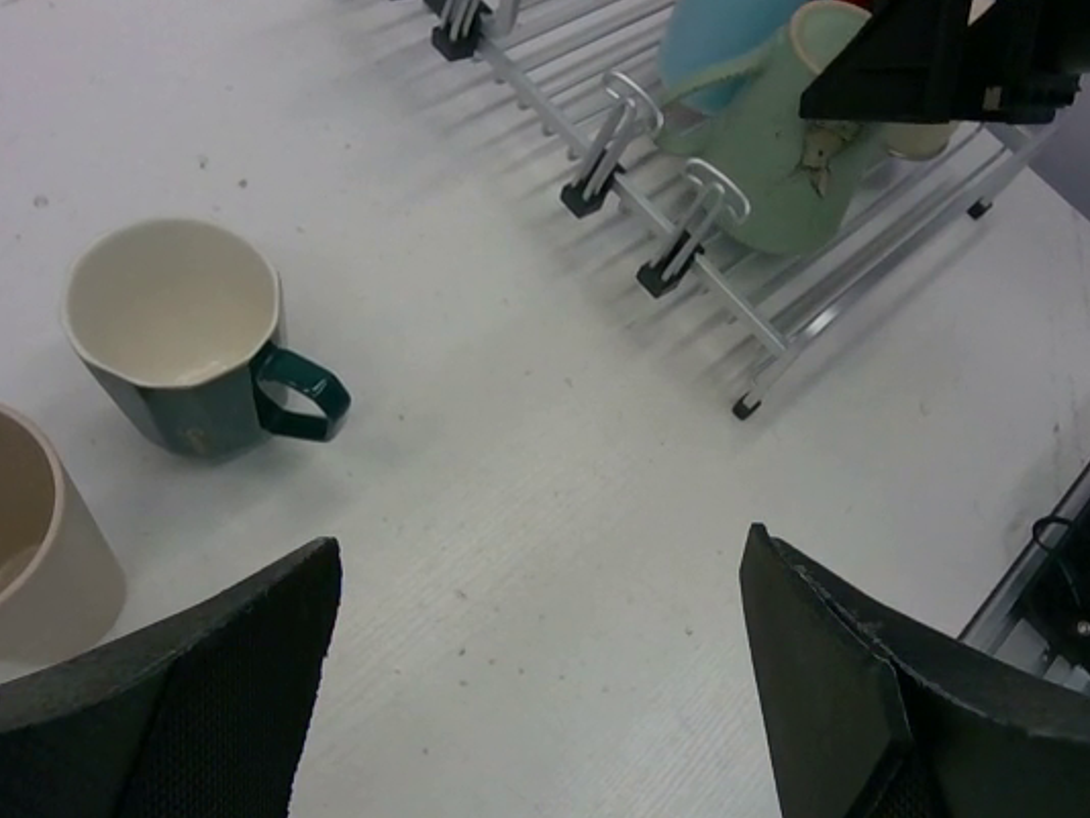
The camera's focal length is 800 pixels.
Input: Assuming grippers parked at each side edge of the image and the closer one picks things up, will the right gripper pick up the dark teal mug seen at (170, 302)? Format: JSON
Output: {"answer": "no"}
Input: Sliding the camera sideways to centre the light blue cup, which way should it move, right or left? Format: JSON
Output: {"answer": "right"}
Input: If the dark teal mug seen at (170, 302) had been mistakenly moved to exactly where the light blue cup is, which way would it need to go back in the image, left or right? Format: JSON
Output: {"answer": "left"}
